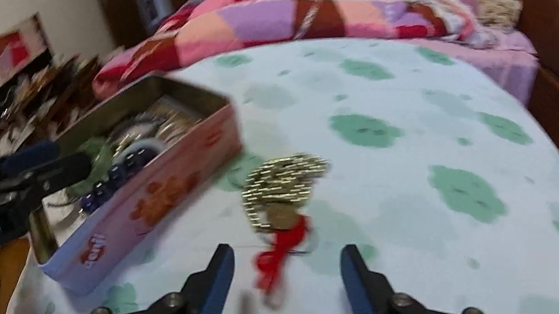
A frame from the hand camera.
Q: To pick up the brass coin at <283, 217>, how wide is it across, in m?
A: 0.021 metres.
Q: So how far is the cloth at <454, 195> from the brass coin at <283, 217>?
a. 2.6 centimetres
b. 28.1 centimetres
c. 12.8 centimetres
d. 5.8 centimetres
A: c. 12.8 centimetres
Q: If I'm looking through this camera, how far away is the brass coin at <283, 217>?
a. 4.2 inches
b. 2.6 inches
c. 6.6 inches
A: c. 6.6 inches
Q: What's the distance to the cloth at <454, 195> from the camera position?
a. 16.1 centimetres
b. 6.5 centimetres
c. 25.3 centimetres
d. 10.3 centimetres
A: a. 16.1 centimetres
